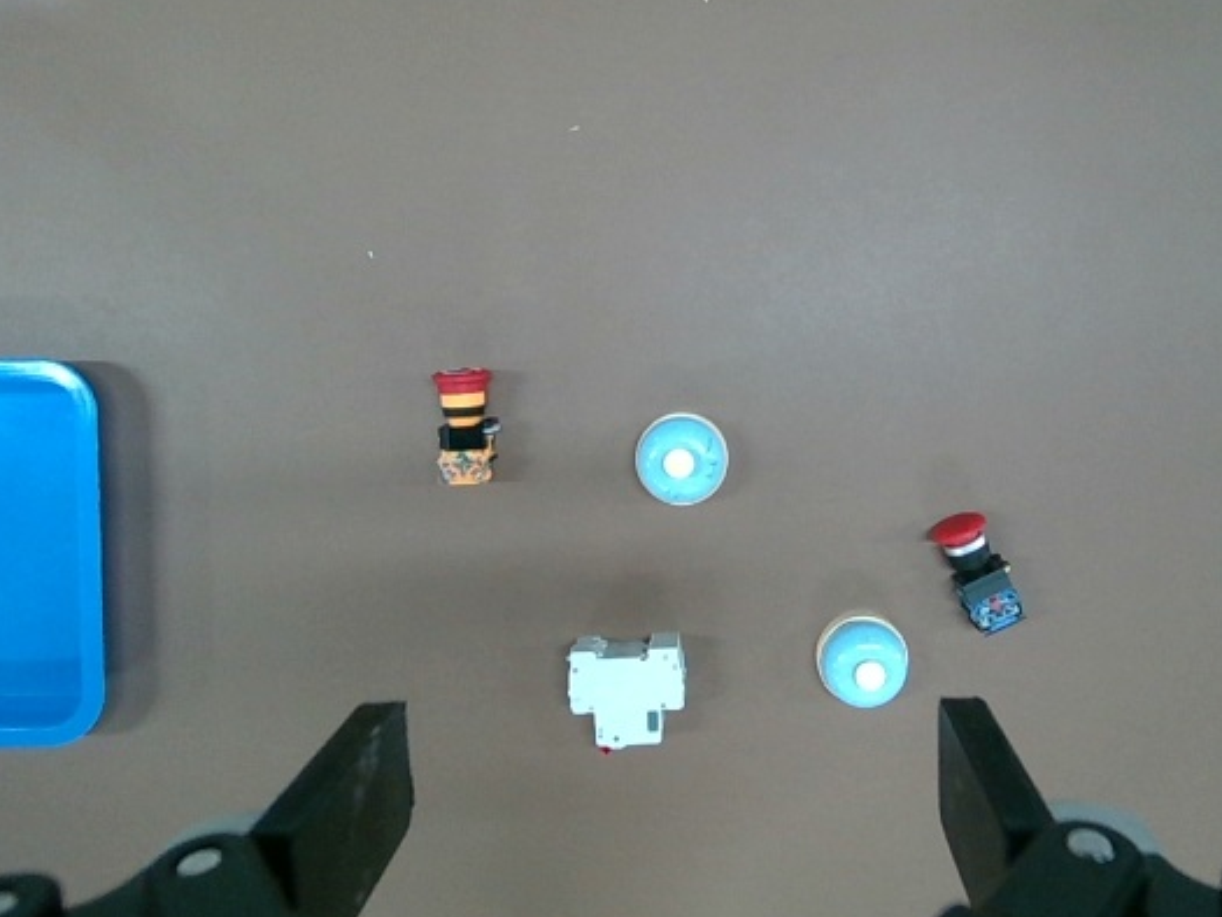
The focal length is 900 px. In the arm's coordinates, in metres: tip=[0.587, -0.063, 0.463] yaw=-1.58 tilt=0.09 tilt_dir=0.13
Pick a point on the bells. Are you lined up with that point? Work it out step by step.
Bells: at (678, 459)
Where the gripper would land: (718, 459)
Offset right in the picture ≈ -0.026 m
Offset up in the picture ≈ 0.002 m
Picture right, in the arm's axes = (cos(yaw), sin(yaw)) = (cos(-1.58), sin(-1.58)) = (-0.009, -1.000)
Picture up, in the arm's axes = (-sin(yaw), cos(yaw)) = (1.000, -0.009)
Move = offset right · picture right + offset up · picture up = -0.026 · (-0.009, -1.000) + 0.002 · (1.000, -0.009) = (0.002, 0.026) m
Goal = tip + move = (0.587, -0.063) + (0.002, 0.026) = (0.589, -0.037) m
Length of the move = √(0.002² + 0.026²) = 0.026 m
Lined up (within 0.02 m)? 0.026 ≥ 0.02, so no
